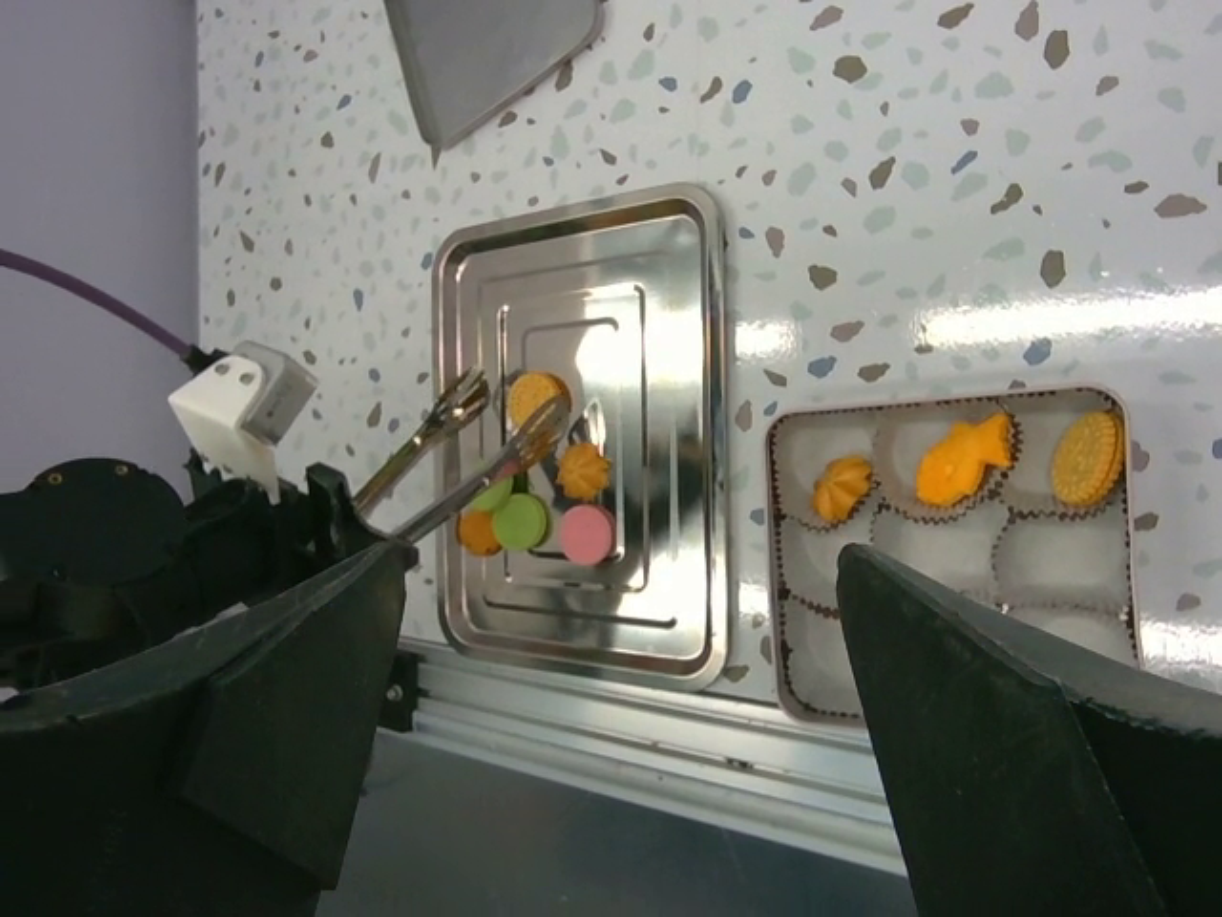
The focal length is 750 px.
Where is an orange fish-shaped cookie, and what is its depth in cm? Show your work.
Position in the image: (951, 469)
Edges: (916, 494), (1011, 423)
Size in the image = sqrt((1011 - 916)**2 + (494 - 423)**2) = 119 px
Actual size ~ 6.2 cm
Depth = focal length * actual size / size in the image = 750 * 6.2 / 119 = 39.1 cm
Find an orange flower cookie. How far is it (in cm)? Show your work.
Position in the image: (583, 478)
Edges: (580, 499), (587, 444)
Size in the image = sqrt((587 - 580)**2 + (499 - 444)**2) = 55 px
Actual size ~ 4.1 cm
Depth = focal length * actual size / size in the image = 750 * 4.1 / 55 = 55.9 cm
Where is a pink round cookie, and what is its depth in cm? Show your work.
Position in the image: (587, 526)
Edges: (588, 505), (588, 564)
Size in the image = 564 - 505 = 59 px
Actual size ~ 4.4 cm
Depth = focal length * actual size / size in the image = 750 * 4.4 / 59 = 55.9 cm
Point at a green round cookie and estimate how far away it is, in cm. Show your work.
Position in the image: (520, 524)
Edges: (520, 493), (520, 549)
Size in the image = 549 - 493 = 56 px
Actual size ~ 4.2 cm
Depth = focal length * actual size / size in the image = 750 * 4.2 / 56 = 56.2 cm
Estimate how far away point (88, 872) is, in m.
0.065
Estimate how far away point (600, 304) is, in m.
0.552
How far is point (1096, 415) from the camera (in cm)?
36.9
